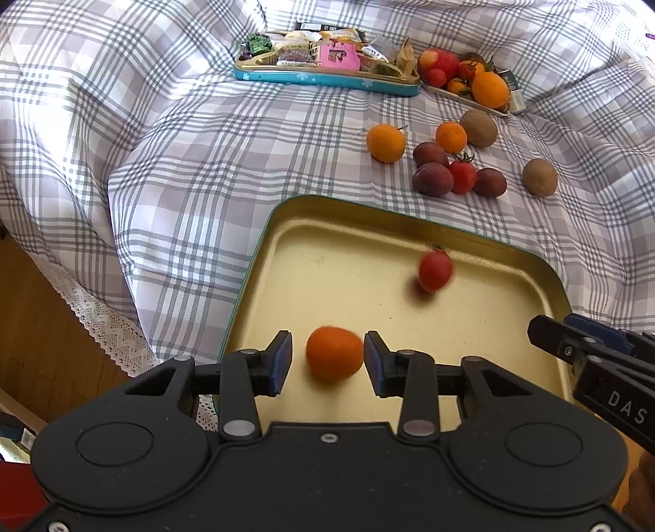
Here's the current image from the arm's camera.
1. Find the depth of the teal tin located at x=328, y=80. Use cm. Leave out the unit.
39.9
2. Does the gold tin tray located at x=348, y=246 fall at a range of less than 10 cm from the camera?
No
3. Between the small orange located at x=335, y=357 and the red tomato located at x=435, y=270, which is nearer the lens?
small orange
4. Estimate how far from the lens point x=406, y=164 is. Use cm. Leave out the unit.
32.8
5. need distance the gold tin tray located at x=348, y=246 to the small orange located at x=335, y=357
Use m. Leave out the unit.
0.117
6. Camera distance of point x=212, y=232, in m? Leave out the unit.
0.260
